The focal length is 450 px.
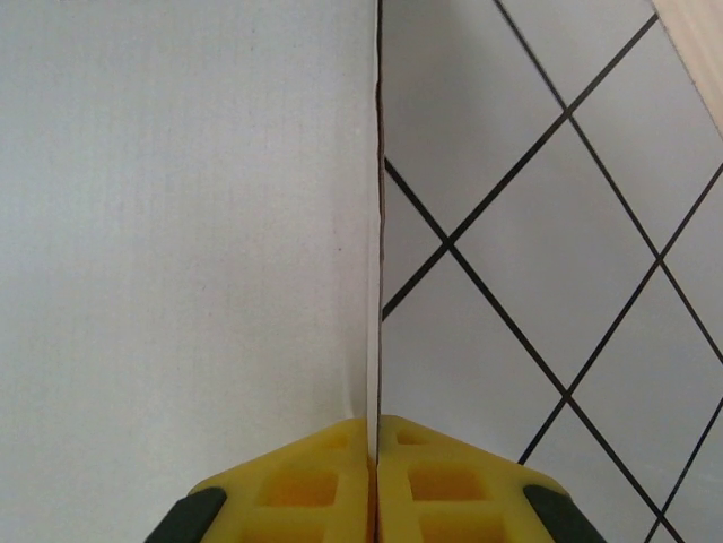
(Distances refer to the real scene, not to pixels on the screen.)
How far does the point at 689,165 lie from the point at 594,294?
4.34 inches

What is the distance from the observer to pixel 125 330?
139 mm

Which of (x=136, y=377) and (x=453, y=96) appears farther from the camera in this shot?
(x=453, y=96)

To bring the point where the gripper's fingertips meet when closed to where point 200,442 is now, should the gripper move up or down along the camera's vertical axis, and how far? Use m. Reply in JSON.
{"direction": "down", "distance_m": 0.019}

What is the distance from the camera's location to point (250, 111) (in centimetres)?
15.8

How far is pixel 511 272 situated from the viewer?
0.206 metres

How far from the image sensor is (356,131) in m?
0.170

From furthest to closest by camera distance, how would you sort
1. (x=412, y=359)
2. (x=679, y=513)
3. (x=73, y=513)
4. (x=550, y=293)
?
(x=679, y=513) → (x=550, y=293) → (x=412, y=359) → (x=73, y=513)

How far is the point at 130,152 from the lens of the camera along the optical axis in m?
0.145

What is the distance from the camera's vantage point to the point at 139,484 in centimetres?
13.7

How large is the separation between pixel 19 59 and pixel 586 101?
0.791ft

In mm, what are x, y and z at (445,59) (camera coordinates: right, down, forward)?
(37, -95, 195)

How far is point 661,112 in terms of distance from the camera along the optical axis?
0.252 m

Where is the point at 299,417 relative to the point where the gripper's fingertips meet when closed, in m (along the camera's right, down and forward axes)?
(-0.022, 0.012, 0.055)

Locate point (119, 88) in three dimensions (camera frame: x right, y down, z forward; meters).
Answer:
(-0.079, -0.061, 0.145)

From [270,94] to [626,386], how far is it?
0.226 metres

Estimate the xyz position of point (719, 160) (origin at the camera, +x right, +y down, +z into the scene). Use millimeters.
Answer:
(220, -71, 272)

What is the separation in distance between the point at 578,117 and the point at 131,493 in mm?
252

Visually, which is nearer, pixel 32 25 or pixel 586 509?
pixel 32 25

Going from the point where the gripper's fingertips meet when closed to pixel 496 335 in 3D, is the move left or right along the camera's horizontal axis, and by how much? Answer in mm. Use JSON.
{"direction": "right", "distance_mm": 59}

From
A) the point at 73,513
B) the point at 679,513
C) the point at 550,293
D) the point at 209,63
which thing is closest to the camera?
the point at 73,513

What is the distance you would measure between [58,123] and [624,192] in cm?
25.6

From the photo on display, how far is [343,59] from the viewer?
0.176 meters

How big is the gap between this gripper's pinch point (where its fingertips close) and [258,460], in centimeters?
2.9

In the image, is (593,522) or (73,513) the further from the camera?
(593,522)

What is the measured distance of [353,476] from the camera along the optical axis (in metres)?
0.066
